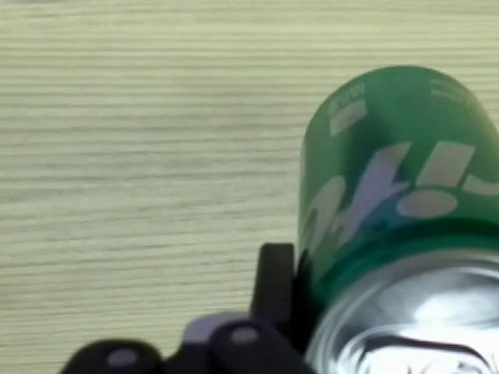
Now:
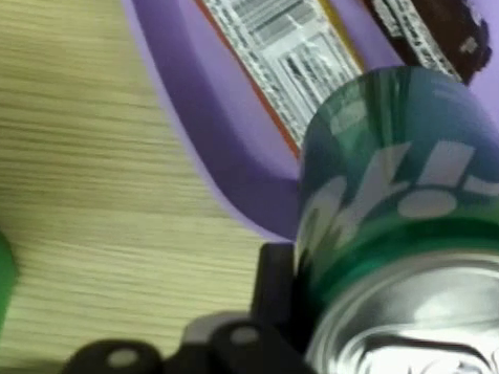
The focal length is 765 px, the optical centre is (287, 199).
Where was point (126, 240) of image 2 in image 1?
out of view
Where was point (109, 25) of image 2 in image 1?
out of view
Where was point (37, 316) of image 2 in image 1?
out of view
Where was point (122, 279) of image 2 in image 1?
out of view
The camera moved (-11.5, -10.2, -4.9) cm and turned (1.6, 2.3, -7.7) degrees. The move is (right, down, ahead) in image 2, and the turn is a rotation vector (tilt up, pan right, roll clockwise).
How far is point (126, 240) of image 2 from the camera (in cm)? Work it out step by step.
Same point in image 1: out of view, so can't triangulate
Depth ≈ 34.4 cm
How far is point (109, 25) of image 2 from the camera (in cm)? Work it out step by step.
Same point in image 1: out of view, so can't triangulate
Depth ≈ 30.4 cm
